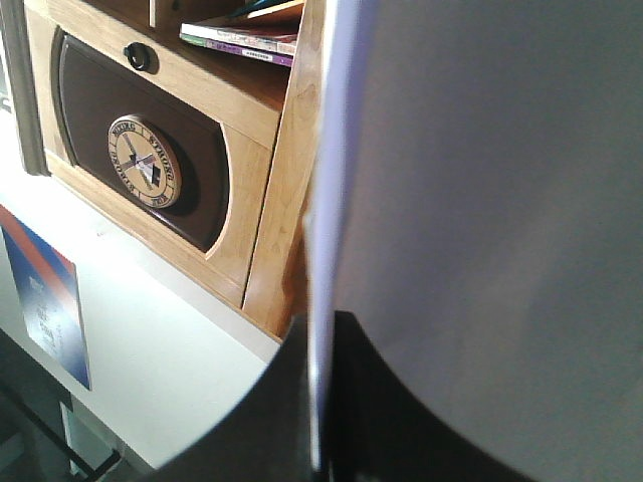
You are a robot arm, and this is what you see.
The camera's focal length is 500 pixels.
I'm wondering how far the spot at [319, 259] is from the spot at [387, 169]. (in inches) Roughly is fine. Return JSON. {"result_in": 4}
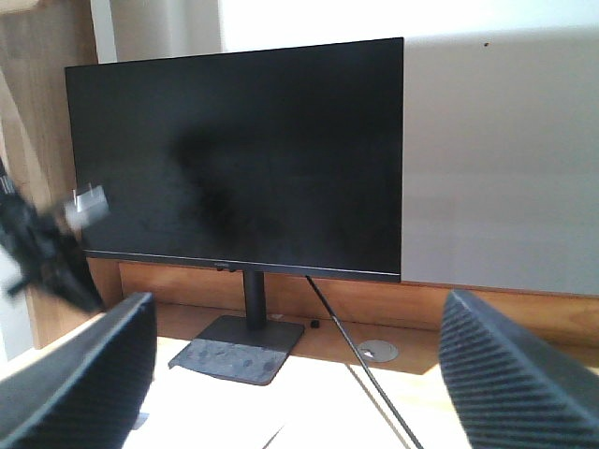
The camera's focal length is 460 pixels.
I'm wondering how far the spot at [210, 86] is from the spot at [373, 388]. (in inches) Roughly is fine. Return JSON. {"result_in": 19}
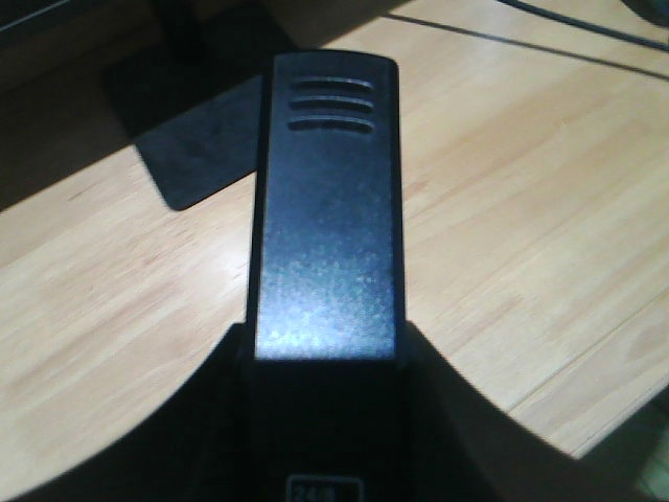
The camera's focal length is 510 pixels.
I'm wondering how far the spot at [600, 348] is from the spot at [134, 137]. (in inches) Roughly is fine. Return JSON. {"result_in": 16}
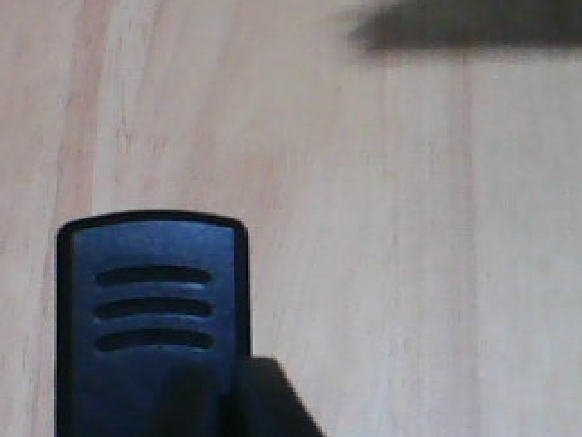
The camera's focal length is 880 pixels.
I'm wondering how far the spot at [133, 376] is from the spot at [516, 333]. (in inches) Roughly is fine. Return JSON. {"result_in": 5}
